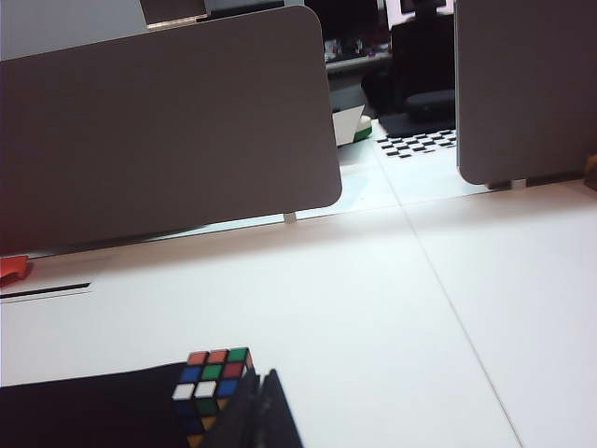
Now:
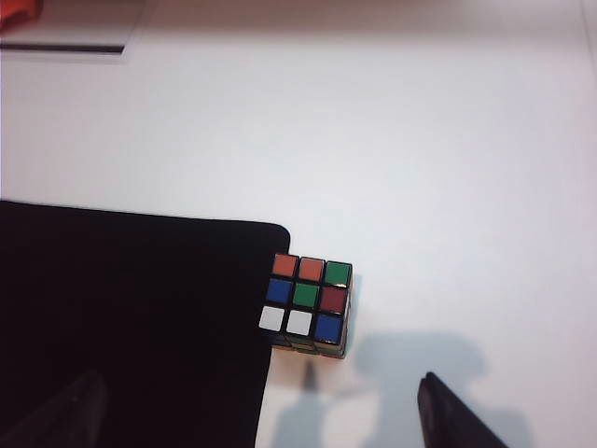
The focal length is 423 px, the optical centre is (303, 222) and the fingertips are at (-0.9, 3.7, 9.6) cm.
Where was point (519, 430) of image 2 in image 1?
out of view
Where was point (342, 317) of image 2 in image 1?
[240, 379]
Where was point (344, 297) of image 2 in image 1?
[242, 366]
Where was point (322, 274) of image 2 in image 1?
[225, 357]
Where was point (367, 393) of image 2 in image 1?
out of view
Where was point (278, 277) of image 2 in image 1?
[191, 366]
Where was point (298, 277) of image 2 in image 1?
[206, 363]
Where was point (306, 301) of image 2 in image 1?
[212, 375]
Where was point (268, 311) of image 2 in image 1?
[180, 387]
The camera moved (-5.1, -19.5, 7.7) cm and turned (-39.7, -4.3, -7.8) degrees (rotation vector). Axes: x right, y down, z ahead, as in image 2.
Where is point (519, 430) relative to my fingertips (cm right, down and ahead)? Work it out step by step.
Same point in image 1: out of view, so can't triangulate
Estimated depth ≈ 28.8 cm
Right of the camera = (x - centre x) × depth / focal length = (519 - 303) × 28.8 / 423 = 14.7 cm
Down from the camera = (y - centre y) × depth / focal length = (430 - 222) × 28.8 / 423 = 14.2 cm
Offset = (right, down, depth) - fingertips = (14.7, 14.2, 28.8) - (-0.9, 3.7, 9.6) = (15.6, 10.5, 19.2) cm
Between the fingers? no
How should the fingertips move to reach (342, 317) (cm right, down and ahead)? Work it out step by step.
Same point in image 1: (240, 379)
Lens distortion: small
Without the rotation = (240, 379) rotated by (39.7, 4.3, 7.8) degrees = (274, 66)
Shift in y = 66 - 317 = -251 px
Pixels from centre = 66 - 222 = -156 px
Depth = (focal length × move down - pixels from centre × move ahead) / shift = (423 × (-19.5) - (-156) × 7.7) / (-251) = (-8248.5 - (-1201.2)) / (-251) = -7047.3 / (-251) = 28.1 cm
Right of the camera = (x - centre x) × depth / focal length = (342 - 303) × 28.1 / 423 = 2.6 cm
Down from the camera = (y - centre y) × depth / focal length = (317 - 222) × 28.1 / 423 = 6.3 cm
Offset = (right, down, depth) - fingertips = (2.6, 6.3, 28.1) - (-0.9, 3.7, 9.6) = (3.5, 2.6, 18.5) cm
Between the fingers? no
